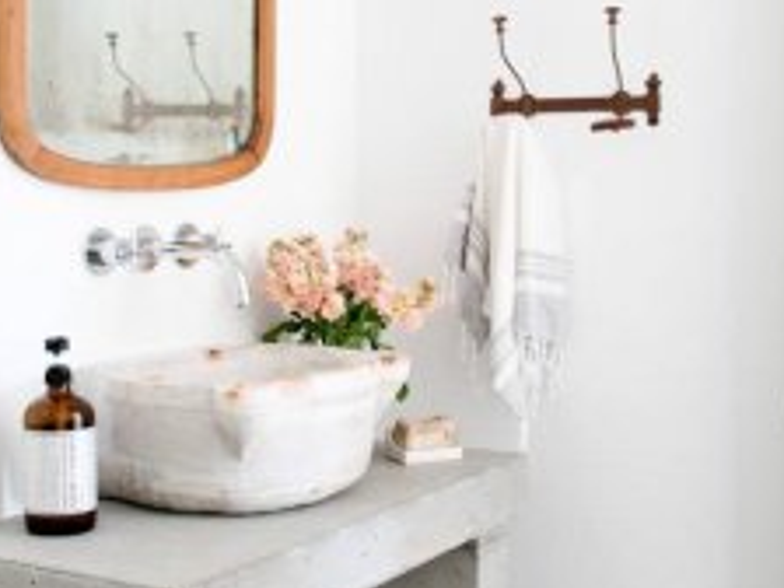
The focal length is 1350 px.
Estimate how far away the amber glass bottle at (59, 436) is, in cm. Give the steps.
Edges: (59, 335), (58, 535)
Physical span ≈ 24.1 cm
Span in pixels = √((59 − 58)² + (535 − 335)²) = 200 px
Distance from the camera = focal length × physical span ÷ span in pixels = 1350 × 24.1 ÷ 200 = 162.7 cm
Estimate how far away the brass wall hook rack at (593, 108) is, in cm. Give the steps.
Edges: (490, 85), (662, 85)
Physical span ≈ 28.9 cm
Span in pixels = 662 − 490 = 172 px
Distance from the camera = focal length × physical span ÷ span in pixels = 1350 × 28.9 ÷ 172 = 226.8 cm
